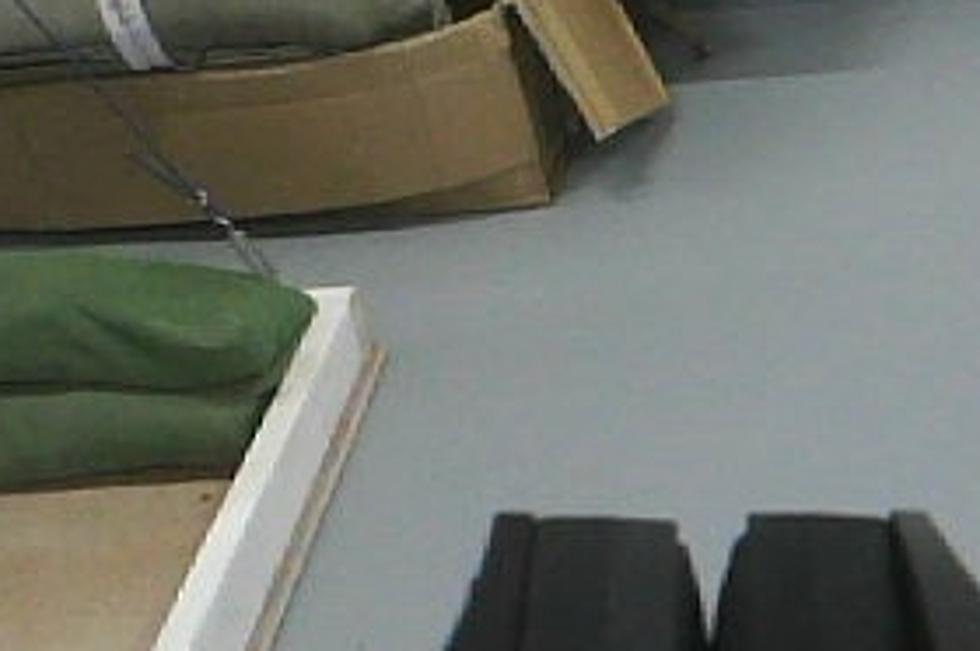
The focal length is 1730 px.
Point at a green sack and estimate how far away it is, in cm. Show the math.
Pixel: (5, 316)
Endpoints: (44, 254), (48, 383)
Size in pixels = √((48 − 44)² + (383 − 254)²) = 129 px
Real size ≈ 12.5 cm
Depth = focal length × real size ÷ size in pixels = 1730 × 12.5 ÷ 129 = 167.6 cm
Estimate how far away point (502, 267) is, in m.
1.97
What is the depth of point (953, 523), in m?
1.40
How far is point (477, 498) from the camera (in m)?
1.60
